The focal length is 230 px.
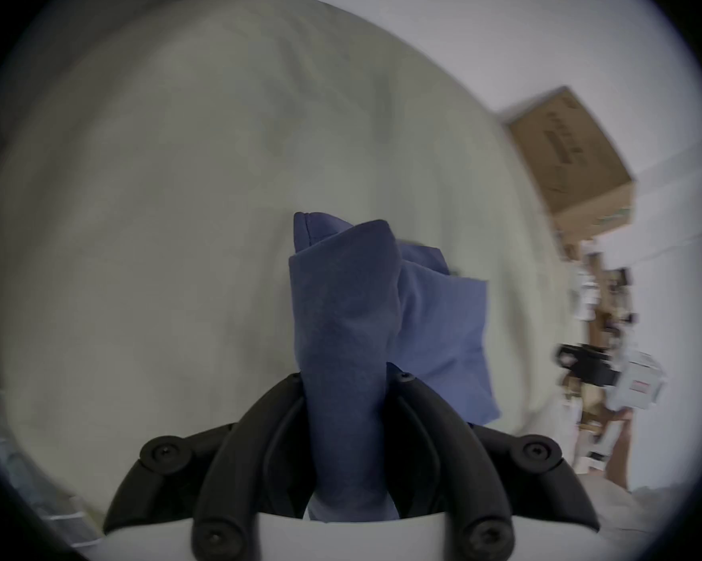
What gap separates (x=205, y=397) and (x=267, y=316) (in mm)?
67

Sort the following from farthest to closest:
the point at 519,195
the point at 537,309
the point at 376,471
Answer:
the point at 519,195 > the point at 537,309 > the point at 376,471

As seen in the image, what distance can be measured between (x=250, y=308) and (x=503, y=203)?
484 millimetres

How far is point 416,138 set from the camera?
27.5 centimetres

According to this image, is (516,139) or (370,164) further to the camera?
(516,139)

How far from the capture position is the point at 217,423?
0.107 metres

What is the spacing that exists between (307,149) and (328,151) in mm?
22

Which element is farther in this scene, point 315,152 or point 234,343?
point 315,152

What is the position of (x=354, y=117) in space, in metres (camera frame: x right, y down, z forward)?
(0.005, -0.192, 0.223)

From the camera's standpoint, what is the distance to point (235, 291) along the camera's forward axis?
13.3 cm

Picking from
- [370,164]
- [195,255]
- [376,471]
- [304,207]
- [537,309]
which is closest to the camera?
[376,471]

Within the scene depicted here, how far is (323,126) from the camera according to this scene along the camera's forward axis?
0.645 ft

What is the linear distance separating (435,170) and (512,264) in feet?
0.706

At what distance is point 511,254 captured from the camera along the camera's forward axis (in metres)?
0.340

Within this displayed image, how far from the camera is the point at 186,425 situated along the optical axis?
9.7 cm

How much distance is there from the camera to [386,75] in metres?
0.305

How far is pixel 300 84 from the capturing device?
0.647ft

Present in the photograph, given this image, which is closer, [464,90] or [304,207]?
[304,207]

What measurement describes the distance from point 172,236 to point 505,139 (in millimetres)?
1062

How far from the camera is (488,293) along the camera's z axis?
0.875 ft

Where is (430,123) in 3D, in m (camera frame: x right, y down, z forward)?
(0.139, -0.270, 0.316)

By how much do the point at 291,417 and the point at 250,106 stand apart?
0.245 metres

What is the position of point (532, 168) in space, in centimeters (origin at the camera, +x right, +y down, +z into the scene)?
(87.0, -52.6, 76.9)
